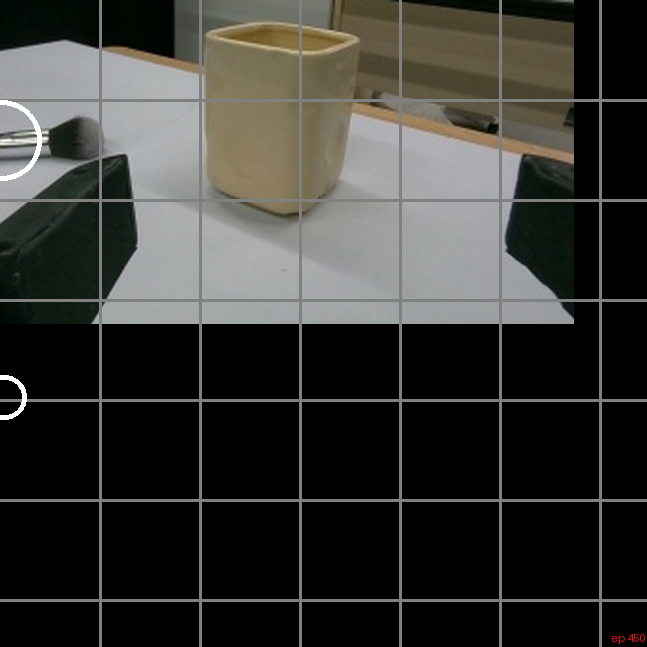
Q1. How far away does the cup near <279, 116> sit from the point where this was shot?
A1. 23.1 centimeters

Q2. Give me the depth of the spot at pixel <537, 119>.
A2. 129.1 centimeters

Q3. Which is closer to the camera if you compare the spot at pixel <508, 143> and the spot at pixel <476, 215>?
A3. The spot at pixel <476, 215>

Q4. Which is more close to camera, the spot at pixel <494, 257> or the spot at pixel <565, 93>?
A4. The spot at pixel <494, 257>

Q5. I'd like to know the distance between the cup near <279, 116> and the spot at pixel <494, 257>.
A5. 15.5 centimeters

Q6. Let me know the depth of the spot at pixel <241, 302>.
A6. 20.5 centimeters

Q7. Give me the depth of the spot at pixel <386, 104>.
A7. 193.1 centimeters

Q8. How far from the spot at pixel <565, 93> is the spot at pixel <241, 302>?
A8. 135.7 centimeters

